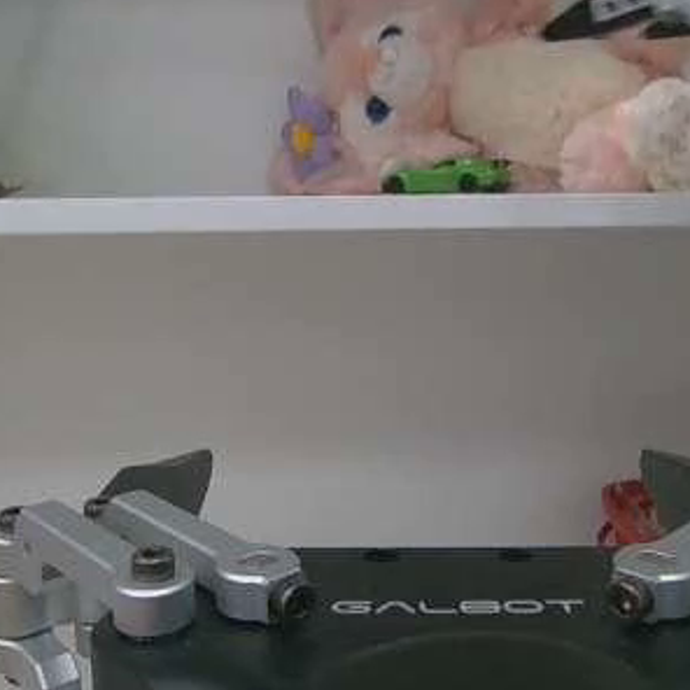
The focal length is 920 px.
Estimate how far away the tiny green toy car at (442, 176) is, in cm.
58.3
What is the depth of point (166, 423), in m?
0.723
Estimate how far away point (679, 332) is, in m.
0.747
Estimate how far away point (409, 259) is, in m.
0.728
